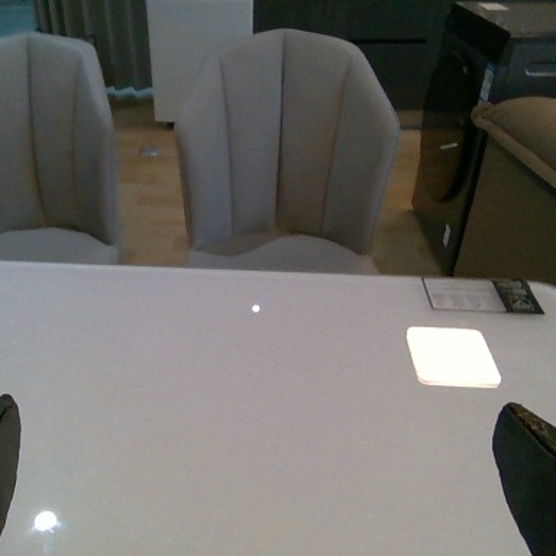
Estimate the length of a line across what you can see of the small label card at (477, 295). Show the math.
Physical size: about 13.7 cm
Edges: (427, 294), (533, 297)
Size in pixels = sqrt((533 - 427)^2 + (297 - 294)^2) = 106 px
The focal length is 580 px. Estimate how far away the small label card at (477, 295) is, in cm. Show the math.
Distance from the camera = focal length * physical size / size in pixels = 580 * 13.7 / 106 = 75.0 cm
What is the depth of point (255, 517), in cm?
47.0
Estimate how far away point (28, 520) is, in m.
0.469
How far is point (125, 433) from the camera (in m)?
0.551
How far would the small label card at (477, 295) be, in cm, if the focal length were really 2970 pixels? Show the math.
Distance from the camera = focal length * physical size / size in pixels = 2970 * 13.7 / 106 = 383.9 cm
